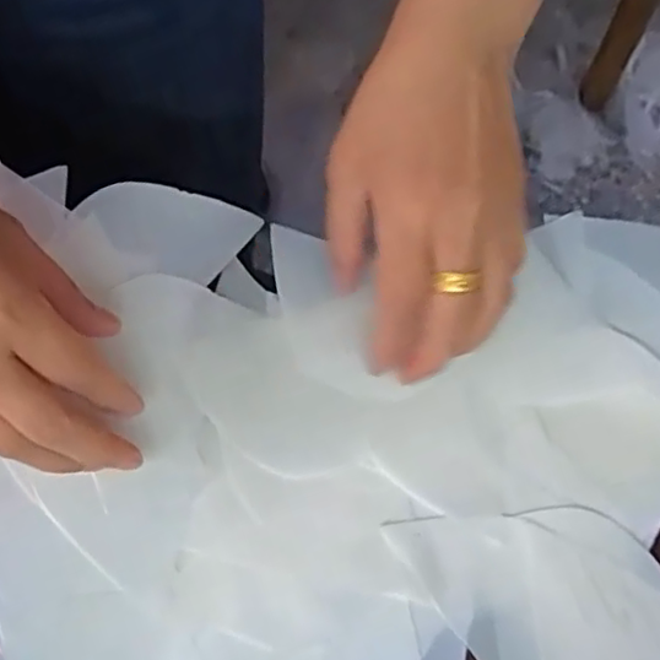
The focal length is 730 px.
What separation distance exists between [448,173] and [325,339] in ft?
0.34

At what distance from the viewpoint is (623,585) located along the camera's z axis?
1.135ft

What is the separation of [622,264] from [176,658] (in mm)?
290

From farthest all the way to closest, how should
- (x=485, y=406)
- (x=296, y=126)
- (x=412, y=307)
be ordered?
(x=296, y=126) > (x=485, y=406) > (x=412, y=307)

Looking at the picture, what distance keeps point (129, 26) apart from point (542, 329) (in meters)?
0.30

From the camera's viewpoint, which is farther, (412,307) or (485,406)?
(485,406)

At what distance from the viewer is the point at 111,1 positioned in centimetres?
44.3

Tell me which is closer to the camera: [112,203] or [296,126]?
[112,203]

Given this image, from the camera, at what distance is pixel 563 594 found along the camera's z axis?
1.124 feet

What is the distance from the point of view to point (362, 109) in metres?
0.32

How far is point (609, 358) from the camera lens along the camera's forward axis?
38.3cm

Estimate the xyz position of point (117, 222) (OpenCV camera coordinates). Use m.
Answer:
(-0.102, -0.047, 0.349)

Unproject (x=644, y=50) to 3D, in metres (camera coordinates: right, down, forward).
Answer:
(0.511, -0.442, 1.402)

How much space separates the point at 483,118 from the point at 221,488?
0.19 meters

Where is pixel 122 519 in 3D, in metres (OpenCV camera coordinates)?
(-0.093, 0.085, 0.306)

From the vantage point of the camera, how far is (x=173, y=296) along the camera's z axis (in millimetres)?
347

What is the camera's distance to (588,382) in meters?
0.38

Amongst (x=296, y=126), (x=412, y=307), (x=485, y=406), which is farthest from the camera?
(x=296, y=126)

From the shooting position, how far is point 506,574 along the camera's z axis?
0.34m

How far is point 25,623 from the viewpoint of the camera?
10.88 inches

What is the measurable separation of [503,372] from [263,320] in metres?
0.12

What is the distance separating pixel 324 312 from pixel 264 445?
0.08m
